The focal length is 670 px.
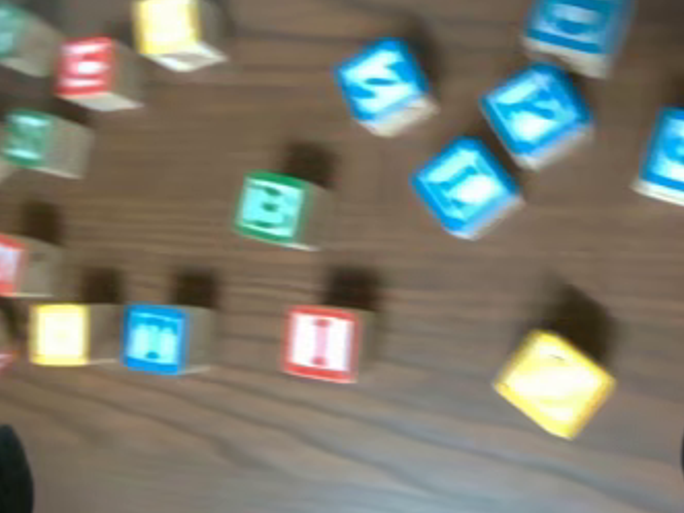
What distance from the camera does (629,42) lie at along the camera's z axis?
0.280 meters

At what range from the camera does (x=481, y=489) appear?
292 millimetres

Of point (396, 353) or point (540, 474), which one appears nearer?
point (540, 474)

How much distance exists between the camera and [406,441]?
304mm

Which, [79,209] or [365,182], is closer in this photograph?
[365,182]

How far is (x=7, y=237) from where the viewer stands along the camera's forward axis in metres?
0.357

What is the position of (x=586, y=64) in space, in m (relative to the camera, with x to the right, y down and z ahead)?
(0.101, -0.079, 0.272)

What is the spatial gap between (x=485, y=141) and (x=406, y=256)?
6.3cm

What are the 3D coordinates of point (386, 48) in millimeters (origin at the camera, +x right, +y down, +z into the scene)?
(19, -90, 285)

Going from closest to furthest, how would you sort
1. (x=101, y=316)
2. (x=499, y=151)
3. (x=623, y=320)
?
(x=623, y=320)
(x=499, y=151)
(x=101, y=316)

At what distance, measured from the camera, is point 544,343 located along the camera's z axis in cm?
25.8

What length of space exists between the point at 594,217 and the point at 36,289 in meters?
0.289

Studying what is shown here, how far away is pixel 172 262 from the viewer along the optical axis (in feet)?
1.155

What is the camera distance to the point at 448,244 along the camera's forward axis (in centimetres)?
30.3

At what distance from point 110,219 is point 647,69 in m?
0.278

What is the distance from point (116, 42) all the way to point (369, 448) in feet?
0.855

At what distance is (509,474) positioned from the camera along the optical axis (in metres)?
0.288

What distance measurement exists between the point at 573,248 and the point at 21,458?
0.238m

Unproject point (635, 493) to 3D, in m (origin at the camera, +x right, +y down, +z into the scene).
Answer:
(0.117, 0.094, 0.271)

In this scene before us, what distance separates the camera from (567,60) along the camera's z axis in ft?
0.895

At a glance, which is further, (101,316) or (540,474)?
(101,316)

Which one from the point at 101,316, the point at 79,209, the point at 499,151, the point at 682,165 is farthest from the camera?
the point at 79,209

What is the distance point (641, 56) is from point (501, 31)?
0.199 ft
